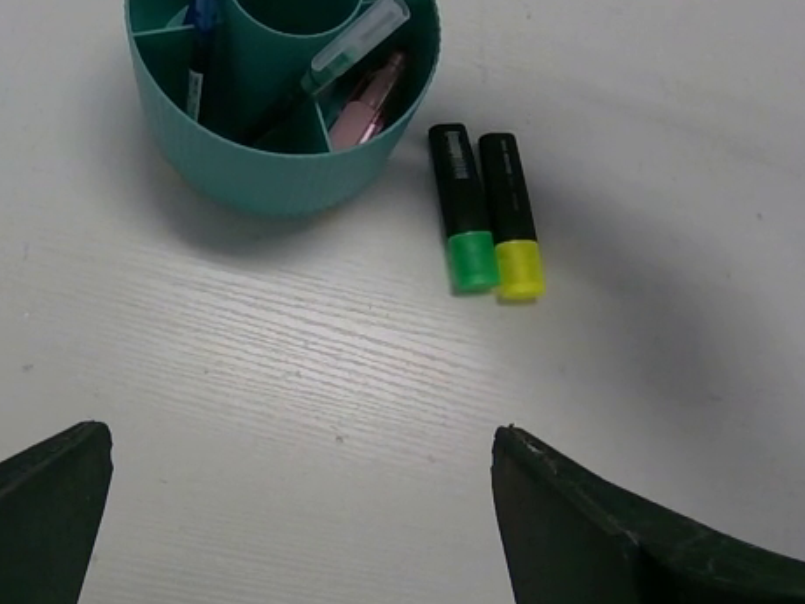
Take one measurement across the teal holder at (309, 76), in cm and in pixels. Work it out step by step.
True size ≈ 14.2 cm
Edges: (135, 76), (431, 76)
Apparent size = 431 - 135 = 296 px
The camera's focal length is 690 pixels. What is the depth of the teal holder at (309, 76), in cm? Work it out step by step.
Depth = focal length · true size / apparent size = 690 · 14.2 / 296 = 33.1 cm
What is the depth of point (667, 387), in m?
0.419
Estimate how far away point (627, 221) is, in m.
0.438
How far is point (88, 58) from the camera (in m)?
0.399
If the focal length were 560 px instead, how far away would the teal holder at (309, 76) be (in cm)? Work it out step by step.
Depth = focal length · true size / apparent size = 560 · 14.2 / 296 = 26.9 cm
